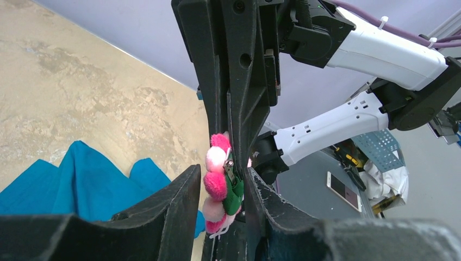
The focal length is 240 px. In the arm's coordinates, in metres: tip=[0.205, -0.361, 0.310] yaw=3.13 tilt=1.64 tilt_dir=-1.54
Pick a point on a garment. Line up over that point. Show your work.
Garment: pixel (83, 187)
Going straight down, the gripper lands at: (221, 170)
Error right in the image ≈ -0.090 m
Error up in the image ≈ 0.079 m (measured parallel to the ground, though from here the point appears below the landing spot)
Image right, in the arm's axes = (cos(yaw), sin(yaw)) = (cos(3.13), sin(3.13)) = (-1.000, 0.012)
Image up, in the arm's axes = (-sin(yaw), cos(yaw)) = (-0.012, -1.000)
Move = error right * image right + error up * image up = -0.090 * (-1.000, 0.012) + 0.079 * (-0.012, -1.000) = (0.089, -0.080) m
New position = tip + move = (0.205, -0.361) + (0.089, -0.080) = (0.294, -0.441) m
Length of the move = sqrt(0.089^2 + (-0.080)^2) = 0.120 m
Lined up already (within 0.02 m)? 0.120 >= 0.02, so no
